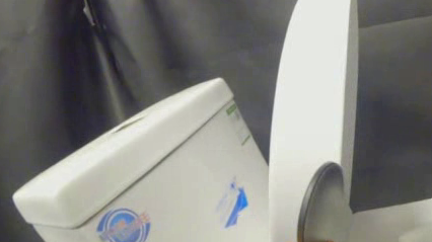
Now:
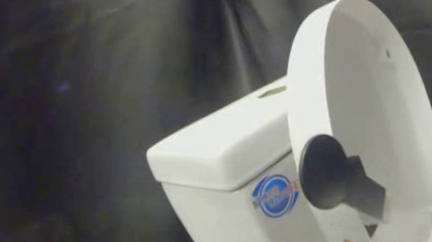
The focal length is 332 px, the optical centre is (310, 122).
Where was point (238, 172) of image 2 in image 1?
[77, 209]
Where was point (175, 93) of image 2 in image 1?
[52, 137]
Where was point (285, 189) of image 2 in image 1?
[133, 222]
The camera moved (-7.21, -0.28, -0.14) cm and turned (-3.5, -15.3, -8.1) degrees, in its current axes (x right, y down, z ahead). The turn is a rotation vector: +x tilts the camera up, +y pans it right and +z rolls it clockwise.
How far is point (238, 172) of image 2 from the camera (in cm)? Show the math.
Match in image 1: (77, 209)
Lens distortion: too large to triangulate
Depth ≈ 24.9 cm
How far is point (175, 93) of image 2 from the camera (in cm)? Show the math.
Match in image 1: (52, 137)
Lens distortion: too large to triangulate
Depth ≈ 56.0 cm
